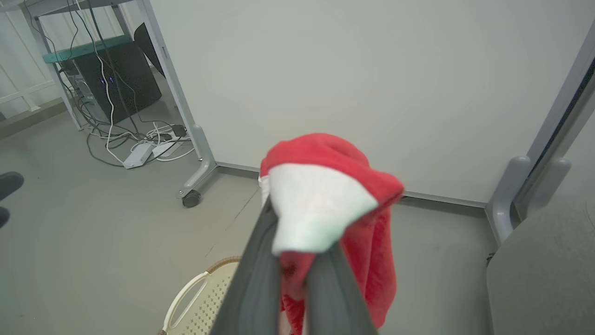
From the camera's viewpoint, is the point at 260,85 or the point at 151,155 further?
the point at 151,155

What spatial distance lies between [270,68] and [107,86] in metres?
1.34

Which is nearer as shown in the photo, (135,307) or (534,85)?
(534,85)

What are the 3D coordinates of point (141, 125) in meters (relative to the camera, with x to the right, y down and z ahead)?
(-0.994, -0.259, 1.442)

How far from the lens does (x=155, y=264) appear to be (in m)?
0.65

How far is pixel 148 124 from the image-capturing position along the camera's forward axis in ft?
4.67

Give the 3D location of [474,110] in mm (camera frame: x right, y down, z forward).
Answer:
(390, -120, 482)

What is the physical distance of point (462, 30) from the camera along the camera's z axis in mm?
410

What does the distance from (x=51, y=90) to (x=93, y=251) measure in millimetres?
2018

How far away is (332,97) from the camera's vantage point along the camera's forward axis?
0.58 m

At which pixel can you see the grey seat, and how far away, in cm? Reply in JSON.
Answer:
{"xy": [543, 270], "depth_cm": 27.7}

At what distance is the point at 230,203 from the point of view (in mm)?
825

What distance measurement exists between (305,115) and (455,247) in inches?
21.53

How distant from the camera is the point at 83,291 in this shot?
0.61 meters

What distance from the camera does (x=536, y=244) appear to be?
0.31 metres

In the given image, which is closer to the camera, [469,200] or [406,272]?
[406,272]

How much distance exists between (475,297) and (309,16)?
0.73 meters

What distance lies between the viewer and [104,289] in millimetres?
604

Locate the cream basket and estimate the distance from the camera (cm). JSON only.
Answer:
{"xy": [195, 298], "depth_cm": 43.3}

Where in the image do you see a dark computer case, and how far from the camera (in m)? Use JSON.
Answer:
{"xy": [111, 75], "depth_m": 1.381}
